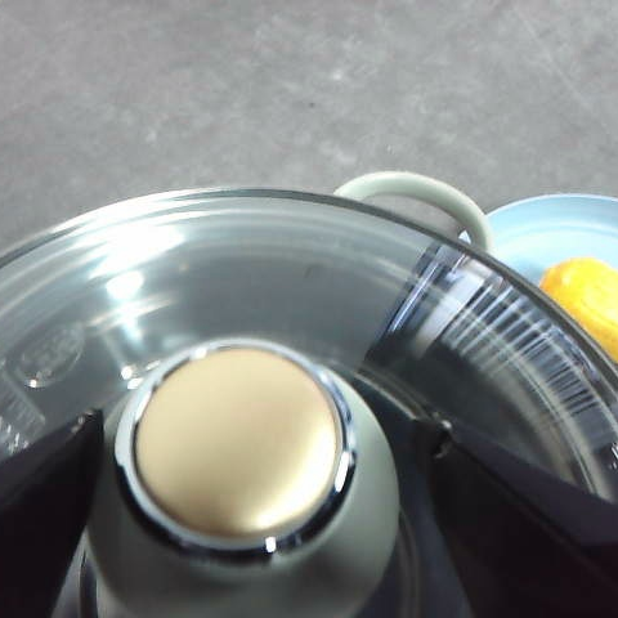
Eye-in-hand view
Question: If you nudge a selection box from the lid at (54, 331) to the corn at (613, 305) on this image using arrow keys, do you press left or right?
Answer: Right

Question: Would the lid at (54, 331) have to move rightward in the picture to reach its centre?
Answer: Yes

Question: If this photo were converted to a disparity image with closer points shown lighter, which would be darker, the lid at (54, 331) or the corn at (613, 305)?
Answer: The corn

